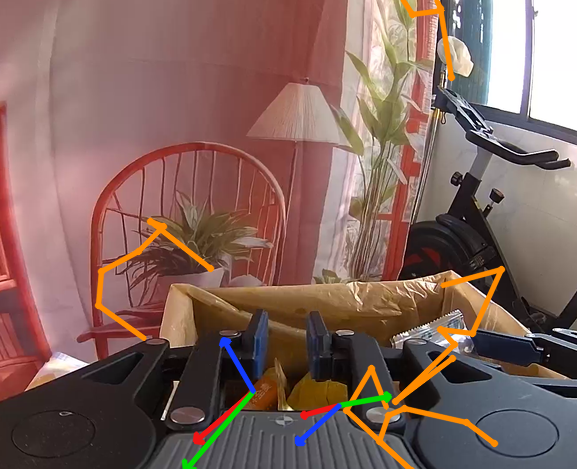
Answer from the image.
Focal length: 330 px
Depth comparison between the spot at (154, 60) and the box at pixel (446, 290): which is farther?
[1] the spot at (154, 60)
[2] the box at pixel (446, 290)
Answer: 1
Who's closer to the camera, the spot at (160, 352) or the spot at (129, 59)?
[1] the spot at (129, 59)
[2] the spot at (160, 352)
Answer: 2
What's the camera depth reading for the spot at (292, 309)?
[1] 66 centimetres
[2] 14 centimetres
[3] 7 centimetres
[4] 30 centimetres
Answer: 4
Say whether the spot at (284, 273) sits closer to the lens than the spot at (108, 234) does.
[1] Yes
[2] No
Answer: 2
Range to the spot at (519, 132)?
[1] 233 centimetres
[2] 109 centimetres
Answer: 2
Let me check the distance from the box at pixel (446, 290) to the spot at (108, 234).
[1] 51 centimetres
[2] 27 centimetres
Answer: 1
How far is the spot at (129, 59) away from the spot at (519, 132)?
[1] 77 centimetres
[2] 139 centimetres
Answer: 2
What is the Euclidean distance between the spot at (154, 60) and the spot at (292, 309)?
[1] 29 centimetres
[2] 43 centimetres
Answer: 2
